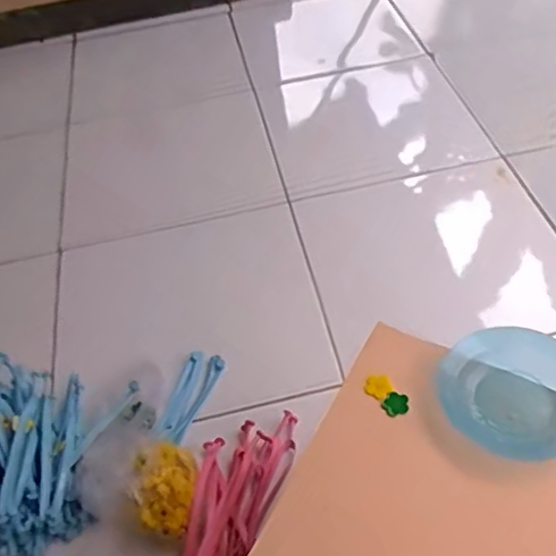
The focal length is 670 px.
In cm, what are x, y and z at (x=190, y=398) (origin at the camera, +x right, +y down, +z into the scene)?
(-11.2, 15.6, 88.0)

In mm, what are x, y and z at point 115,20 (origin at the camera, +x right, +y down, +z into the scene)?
(-387, -617, 1629)

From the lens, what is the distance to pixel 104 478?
31.63 inches

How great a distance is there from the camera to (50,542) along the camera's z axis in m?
0.776

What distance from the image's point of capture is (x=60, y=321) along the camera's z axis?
1038 mm

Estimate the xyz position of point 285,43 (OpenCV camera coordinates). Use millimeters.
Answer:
(23, -627, 1785)

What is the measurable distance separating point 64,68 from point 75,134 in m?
0.222

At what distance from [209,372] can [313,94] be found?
1.368m

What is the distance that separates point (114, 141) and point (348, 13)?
0.848 m

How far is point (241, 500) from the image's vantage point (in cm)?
77.8

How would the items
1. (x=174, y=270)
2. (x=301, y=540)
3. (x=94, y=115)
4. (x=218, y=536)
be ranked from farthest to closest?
1. (x=94, y=115)
2. (x=174, y=270)
3. (x=218, y=536)
4. (x=301, y=540)

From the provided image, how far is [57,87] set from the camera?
57.10 inches

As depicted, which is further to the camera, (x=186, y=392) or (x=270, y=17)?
(x=270, y=17)

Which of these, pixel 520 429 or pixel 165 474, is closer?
pixel 520 429

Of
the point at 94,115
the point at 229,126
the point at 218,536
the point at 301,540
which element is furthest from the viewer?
the point at 229,126

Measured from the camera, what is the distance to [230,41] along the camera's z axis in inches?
60.60

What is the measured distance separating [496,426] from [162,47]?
1.268 meters

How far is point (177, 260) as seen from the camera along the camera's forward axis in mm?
1085

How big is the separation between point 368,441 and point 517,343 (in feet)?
0.523

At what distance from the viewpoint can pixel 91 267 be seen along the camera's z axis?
1.095 meters

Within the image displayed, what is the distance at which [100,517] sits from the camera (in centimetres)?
80.1

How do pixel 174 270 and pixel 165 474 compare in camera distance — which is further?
pixel 174 270

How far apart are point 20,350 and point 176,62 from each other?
800 mm
